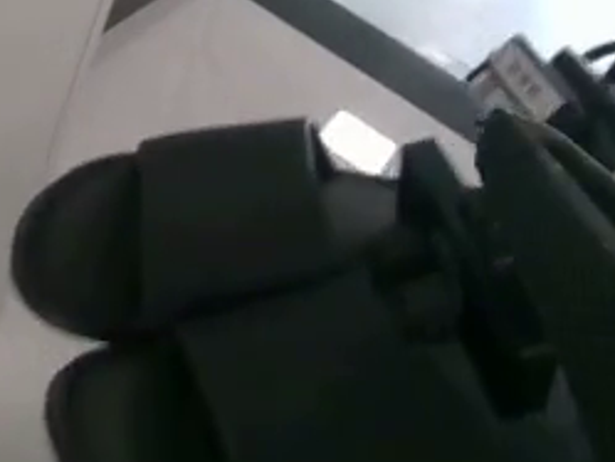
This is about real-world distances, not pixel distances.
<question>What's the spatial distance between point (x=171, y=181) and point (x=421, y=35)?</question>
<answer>183 cm</answer>
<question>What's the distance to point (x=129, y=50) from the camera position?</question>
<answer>152 cm</answer>
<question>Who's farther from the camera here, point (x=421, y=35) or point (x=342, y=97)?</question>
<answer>point (x=421, y=35)</answer>
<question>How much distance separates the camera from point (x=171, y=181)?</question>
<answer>33 cm</answer>
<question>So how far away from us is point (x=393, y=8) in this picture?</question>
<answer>201 cm</answer>
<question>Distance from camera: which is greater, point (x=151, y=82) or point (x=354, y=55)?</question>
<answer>point (x=354, y=55)</answer>
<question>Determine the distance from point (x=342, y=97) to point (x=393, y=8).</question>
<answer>42 cm</answer>
